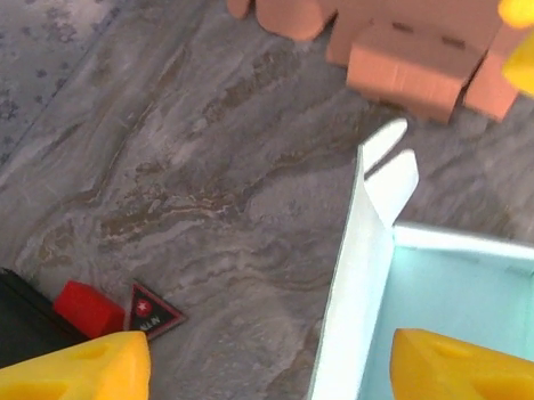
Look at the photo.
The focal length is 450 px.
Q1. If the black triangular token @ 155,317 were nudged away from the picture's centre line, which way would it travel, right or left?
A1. left

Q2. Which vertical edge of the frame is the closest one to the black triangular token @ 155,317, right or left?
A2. left

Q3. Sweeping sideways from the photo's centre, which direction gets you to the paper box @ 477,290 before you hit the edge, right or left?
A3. right

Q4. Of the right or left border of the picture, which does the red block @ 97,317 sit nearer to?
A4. left

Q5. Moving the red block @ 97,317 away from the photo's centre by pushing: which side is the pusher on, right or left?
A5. right

